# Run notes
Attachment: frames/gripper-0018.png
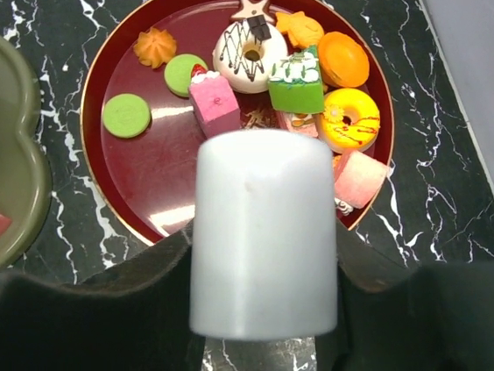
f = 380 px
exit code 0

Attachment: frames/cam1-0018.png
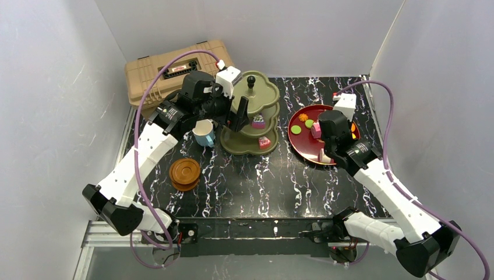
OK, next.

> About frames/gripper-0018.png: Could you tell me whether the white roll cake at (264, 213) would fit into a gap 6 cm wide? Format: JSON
{"estimate": true}
